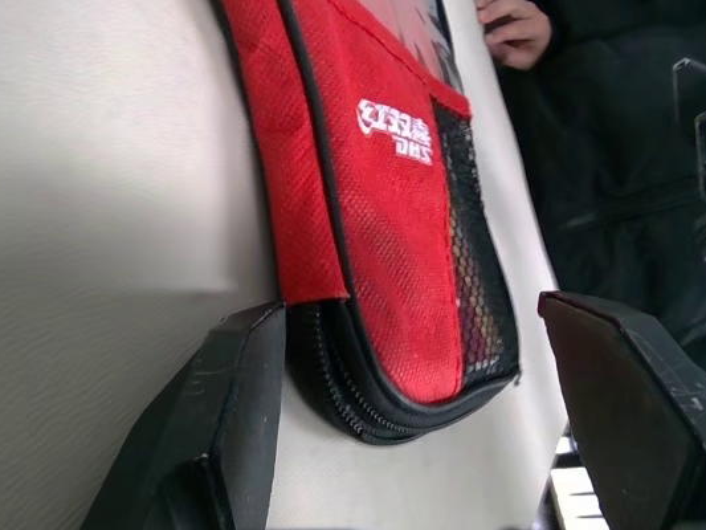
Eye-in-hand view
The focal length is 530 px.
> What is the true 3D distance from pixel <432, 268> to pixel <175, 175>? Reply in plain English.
Somewhere around 7.7 cm.
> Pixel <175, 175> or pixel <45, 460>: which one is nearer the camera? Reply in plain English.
Pixel <45, 460>, it seems.
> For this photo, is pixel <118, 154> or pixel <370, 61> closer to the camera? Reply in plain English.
pixel <118, 154>
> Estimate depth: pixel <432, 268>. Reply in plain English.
14.7 cm or so.
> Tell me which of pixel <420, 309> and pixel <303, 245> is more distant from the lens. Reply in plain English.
Pixel <420, 309> is deeper.
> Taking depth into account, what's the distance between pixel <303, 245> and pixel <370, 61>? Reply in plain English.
It comes to 6.6 cm.
